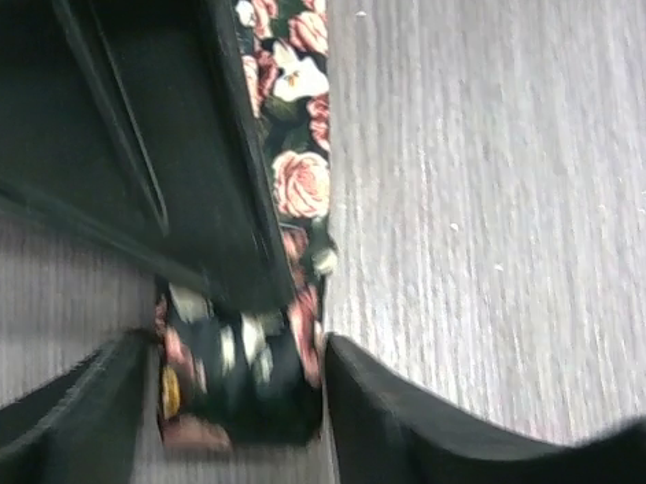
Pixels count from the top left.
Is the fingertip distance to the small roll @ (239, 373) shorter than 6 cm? yes
